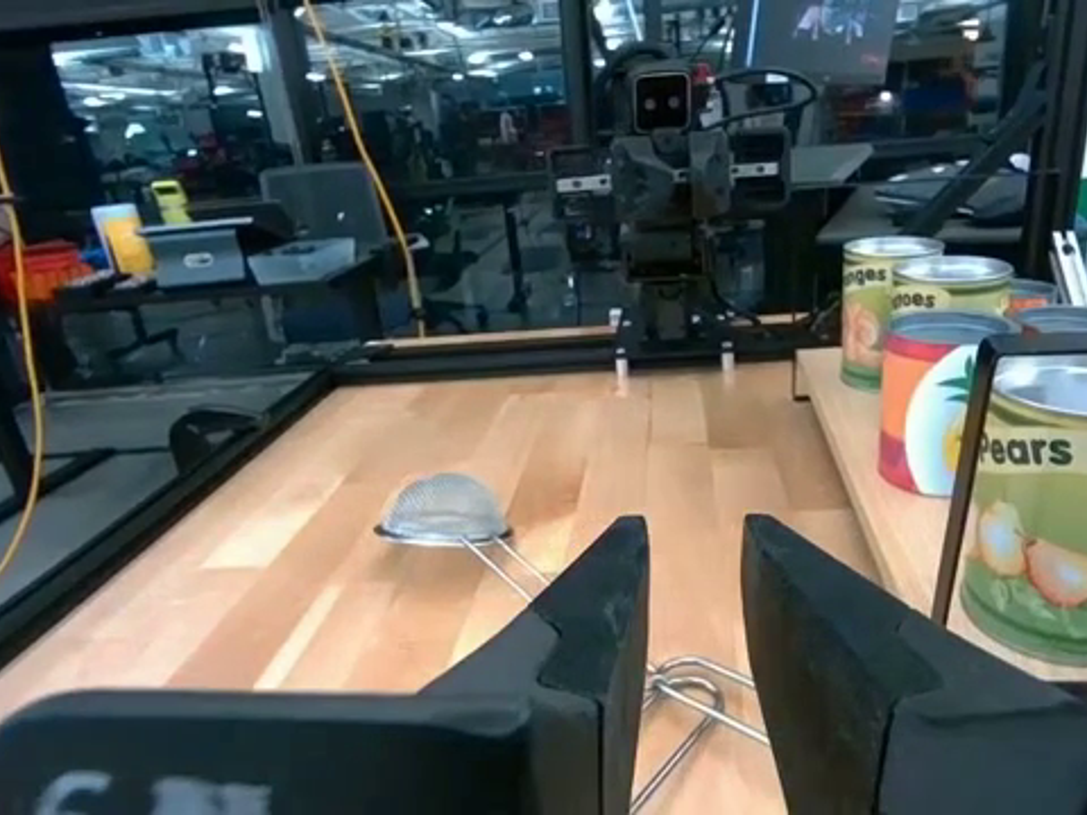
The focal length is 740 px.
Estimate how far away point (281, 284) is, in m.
1.91
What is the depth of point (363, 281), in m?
2.26
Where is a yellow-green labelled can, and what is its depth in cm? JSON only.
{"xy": [875, 256], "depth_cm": 50.0}
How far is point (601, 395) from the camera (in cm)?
70.3
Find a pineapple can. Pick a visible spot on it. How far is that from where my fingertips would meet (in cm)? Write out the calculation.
Where the fingertips would meet: at (690, 542), depth ~ 11.0 cm
Pineapple can: at (936, 338), depth ~ 38.1 cm
Ahead = object depth - fingertip depth = 38.1 - 11.0 = 27.1 cm
Right of the fingertips ~ 15.3 cm
Down from the fingertips ~ -5.9 cm
Distance = sqrt(ahead**2 + right**2 + down**2) = sqrt(27.1**2 + 15.3**2 + (-5.9)**2) = 31.7 cm
